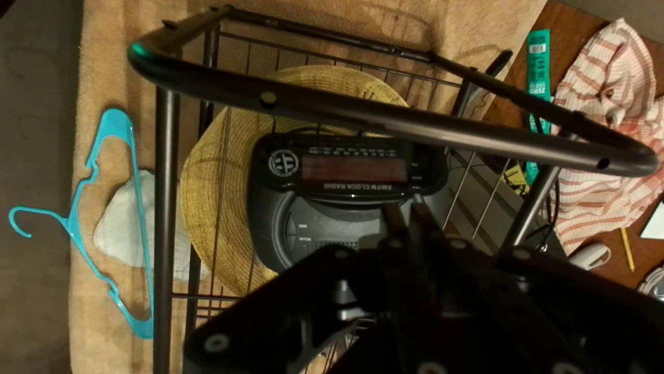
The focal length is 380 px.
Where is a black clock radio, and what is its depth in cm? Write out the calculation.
Position in the image: (323, 177)
Opposite edges: (246, 202), (449, 202)
Apparent size = 449 - 246 = 203 px
Physical size ≈ 13.7 cm
Depth = focal length * physical size / apparent size = 380 * 13.7 / 203 = 25.6 cm
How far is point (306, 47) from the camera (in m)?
0.535
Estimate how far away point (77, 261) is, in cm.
64.7
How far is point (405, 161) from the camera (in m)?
0.255
